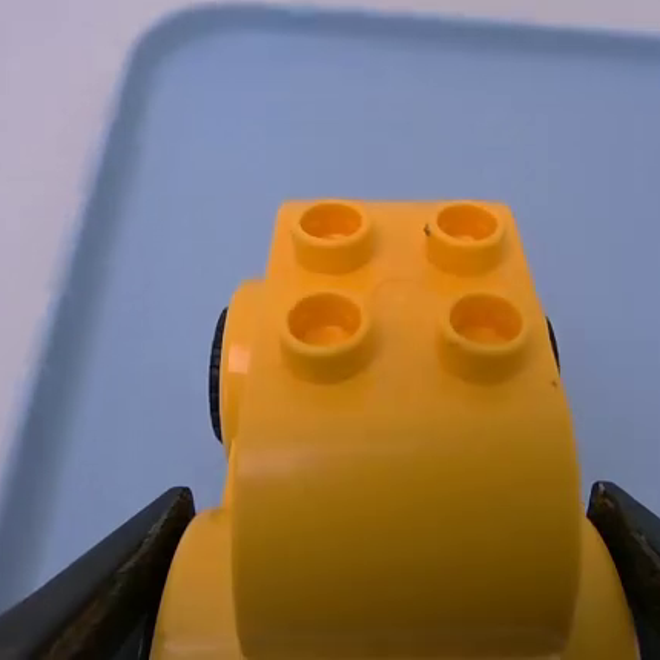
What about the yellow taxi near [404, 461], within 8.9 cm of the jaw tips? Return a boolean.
True

